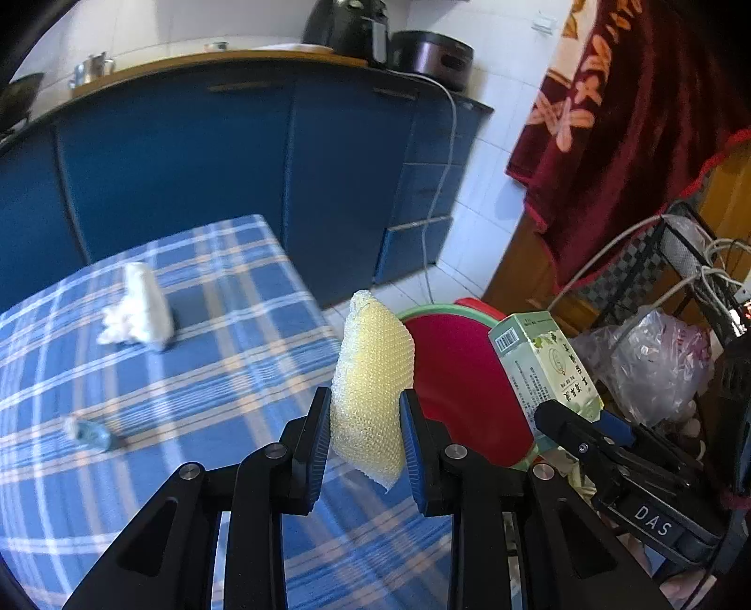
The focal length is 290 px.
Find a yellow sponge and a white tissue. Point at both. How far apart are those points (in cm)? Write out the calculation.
Yellow sponge: at (376, 356), depth ≈ 12.5 cm
White tissue: at (141, 318), depth ≈ 17.1 cm
Gap in the image plane ≈ 17.7 cm
Depth gap = 17.1 − 12.5 = 4.6 cm
Total distance = √(gap in the image plane² + depth gap²) = √(17.7² + 4.6²) = 18.3 cm
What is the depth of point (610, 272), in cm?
68.5
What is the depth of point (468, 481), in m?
0.07
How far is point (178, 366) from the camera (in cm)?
19.1
